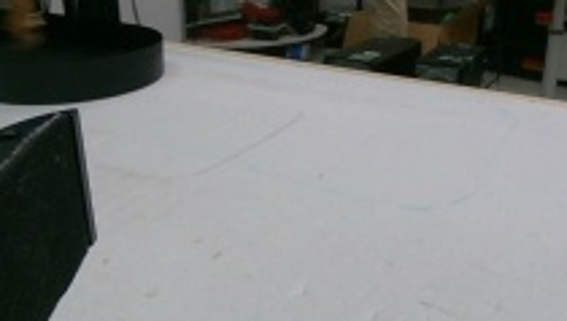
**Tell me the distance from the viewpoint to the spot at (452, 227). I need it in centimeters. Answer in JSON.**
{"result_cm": 26.2}

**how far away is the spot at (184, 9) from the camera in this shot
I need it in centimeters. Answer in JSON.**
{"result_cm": 288.9}

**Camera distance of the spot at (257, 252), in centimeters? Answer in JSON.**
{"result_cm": 24.7}

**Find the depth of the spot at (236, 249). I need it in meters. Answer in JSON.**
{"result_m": 0.249}

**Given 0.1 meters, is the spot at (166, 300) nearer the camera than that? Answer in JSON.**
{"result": false}

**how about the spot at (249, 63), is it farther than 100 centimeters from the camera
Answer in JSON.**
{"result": false}

